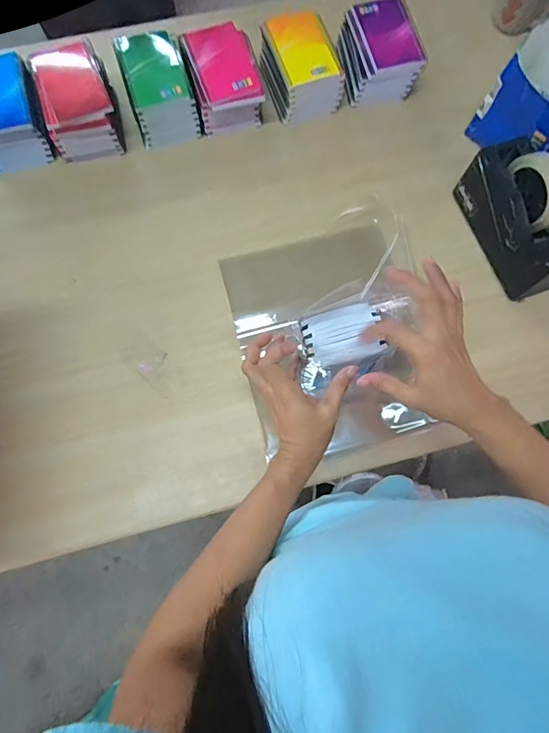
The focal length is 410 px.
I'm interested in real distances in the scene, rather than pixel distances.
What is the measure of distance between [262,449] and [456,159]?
0.567 m

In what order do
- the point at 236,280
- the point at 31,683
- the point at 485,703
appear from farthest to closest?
the point at 31,683 → the point at 236,280 → the point at 485,703

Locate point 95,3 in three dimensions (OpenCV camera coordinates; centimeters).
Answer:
(-77.6, -157.5, 178.2)

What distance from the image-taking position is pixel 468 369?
37.4 cm

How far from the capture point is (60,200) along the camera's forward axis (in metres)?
0.652

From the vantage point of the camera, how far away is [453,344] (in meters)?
0.375

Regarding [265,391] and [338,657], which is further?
[265,391]

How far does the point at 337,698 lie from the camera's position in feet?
0.496

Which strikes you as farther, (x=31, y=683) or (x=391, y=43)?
(x=31, y=683)

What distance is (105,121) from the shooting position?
61.6cm

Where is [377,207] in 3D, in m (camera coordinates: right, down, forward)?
(0.161, -0.248, 0.640)

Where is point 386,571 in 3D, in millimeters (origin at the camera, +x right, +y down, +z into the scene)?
(52, 95, 191)

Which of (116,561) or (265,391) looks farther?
(116,561)

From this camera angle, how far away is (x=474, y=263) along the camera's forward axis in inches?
25.45

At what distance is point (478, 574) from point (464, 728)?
0.196 ft

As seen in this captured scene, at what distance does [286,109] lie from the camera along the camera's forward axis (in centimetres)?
67.3

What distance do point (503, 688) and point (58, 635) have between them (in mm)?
1681

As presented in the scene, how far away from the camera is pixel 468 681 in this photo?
0.502ft

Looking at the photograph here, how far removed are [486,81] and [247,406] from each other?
68.4 centimetres

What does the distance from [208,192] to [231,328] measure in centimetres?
23.4

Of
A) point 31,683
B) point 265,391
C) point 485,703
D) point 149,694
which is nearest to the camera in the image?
point 485,703

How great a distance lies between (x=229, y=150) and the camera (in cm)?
67.6

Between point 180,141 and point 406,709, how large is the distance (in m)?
0.753
